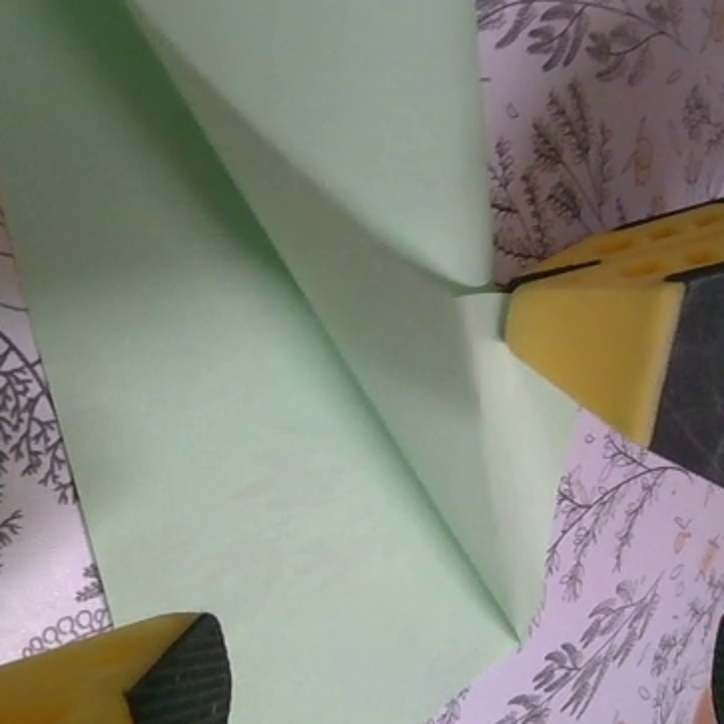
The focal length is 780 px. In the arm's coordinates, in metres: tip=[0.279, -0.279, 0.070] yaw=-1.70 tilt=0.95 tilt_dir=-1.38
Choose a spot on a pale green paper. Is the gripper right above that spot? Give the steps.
Pale green paper: pixel (246, 489)
Where the gripper would land: (202, 537)
Gap right in the image ~ 0.008 m
Gap up in the image ~ 0.006 m
Image right, in the arm's axes = (cos(yaw), sin(yaw)) = (cos(-1.70), sin(-1.70)) = (-0.129, -0.992)
Image up, in the arm's axes = (-sin(yaw), cos(yaw)) = (0.992, -0.129)
Move = gap right * image right + gap up * image up = 0.008 * (-0.129, -0.992) + 0.006 * (0.992, -0.129) = (0.005, -0.009) m
Target = tip + move = (0.279, -0.279) + (0.005, -0.009) = (0.284, -0.288) m
Distance to move = sqrt(0.005**2 + (-0.009)**2) = 0.010 m
Lined up (within 0.02 m)? 0.010 < 0.02, so yes
